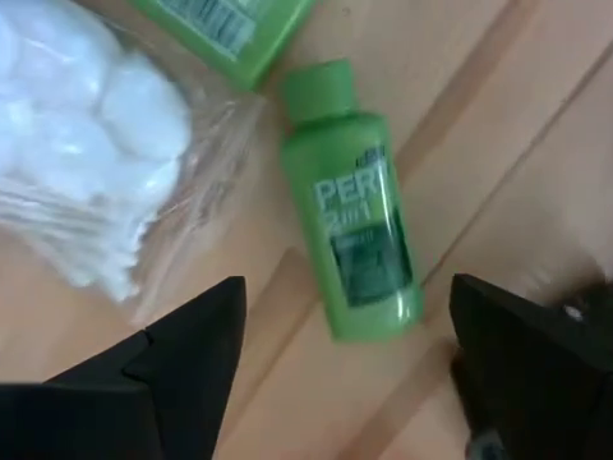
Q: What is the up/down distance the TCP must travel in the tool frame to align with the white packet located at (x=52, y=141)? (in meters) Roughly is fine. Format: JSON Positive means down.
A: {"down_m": -0.04}
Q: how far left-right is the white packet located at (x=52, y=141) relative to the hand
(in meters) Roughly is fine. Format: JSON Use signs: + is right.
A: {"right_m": -0.09}
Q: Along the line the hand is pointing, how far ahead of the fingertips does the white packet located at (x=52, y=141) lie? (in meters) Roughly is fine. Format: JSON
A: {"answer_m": 0.03}
